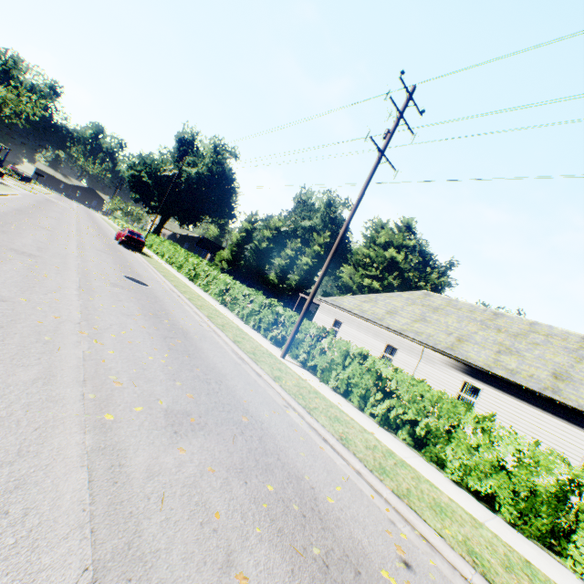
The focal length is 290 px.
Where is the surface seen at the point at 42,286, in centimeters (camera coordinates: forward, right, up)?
(688, -588, 14)

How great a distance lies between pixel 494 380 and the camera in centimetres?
1474

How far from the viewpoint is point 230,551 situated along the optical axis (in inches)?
104

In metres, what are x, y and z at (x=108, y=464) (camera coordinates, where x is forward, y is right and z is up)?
(2.93, -1.85, -1.73)

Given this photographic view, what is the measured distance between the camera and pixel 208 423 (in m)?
4.53

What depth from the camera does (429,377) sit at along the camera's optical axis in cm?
1692

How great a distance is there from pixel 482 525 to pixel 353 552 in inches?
146

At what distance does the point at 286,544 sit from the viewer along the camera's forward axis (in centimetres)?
302

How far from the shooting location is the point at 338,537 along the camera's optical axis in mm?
3480

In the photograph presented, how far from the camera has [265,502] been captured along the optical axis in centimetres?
347

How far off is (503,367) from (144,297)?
56.3ft

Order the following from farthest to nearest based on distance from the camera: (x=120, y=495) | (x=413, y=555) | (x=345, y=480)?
(x=345, y=480) → (x=413, y=555) → (x=120, y=495)

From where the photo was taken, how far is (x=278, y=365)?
9.89 metres

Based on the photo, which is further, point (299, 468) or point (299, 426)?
point (299, 426)

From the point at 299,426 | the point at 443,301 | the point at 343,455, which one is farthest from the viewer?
the point at 443,301

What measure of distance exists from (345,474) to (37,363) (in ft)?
16.5

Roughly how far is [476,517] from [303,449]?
3705 millimetres

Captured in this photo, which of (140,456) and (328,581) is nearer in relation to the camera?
(328,581)

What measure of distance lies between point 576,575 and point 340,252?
66788mm

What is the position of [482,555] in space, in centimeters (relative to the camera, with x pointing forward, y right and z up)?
(439, 286, -396)

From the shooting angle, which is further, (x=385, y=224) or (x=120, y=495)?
(x=385, y=224)

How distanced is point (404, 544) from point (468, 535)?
169 centimetres

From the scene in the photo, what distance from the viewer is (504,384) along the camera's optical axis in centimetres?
1440
